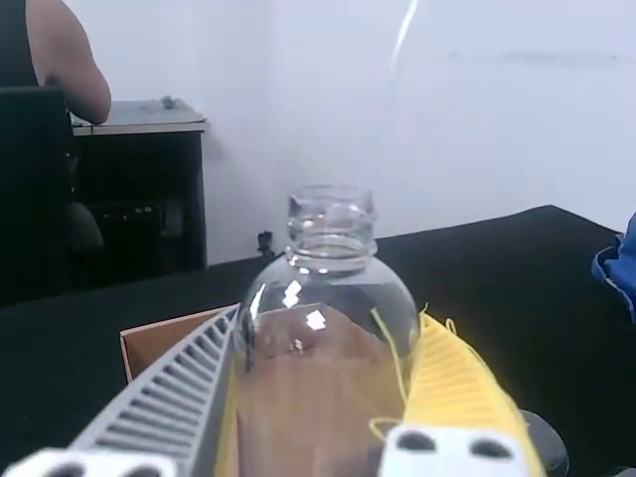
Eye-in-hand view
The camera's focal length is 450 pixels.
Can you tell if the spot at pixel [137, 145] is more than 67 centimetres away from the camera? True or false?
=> True.
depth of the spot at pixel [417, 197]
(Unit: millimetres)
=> ~968 millimetres.
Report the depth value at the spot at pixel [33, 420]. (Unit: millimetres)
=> ~303 millimetres.
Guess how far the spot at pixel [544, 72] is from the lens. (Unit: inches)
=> ~26.5 inches.
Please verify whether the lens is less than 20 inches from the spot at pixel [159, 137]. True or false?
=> False.
